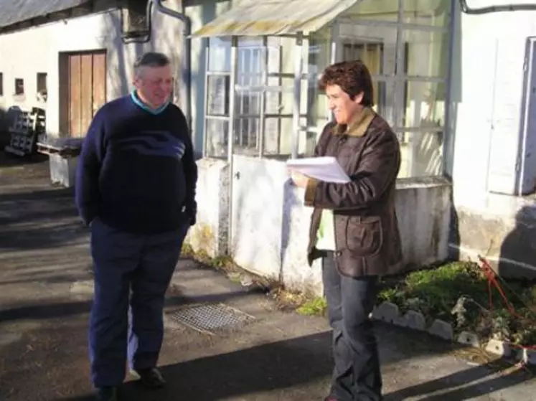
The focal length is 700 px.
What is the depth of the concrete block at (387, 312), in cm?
526.6
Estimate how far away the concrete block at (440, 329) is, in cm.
495.7
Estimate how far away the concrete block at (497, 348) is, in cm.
465.2
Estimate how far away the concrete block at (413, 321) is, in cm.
510.9
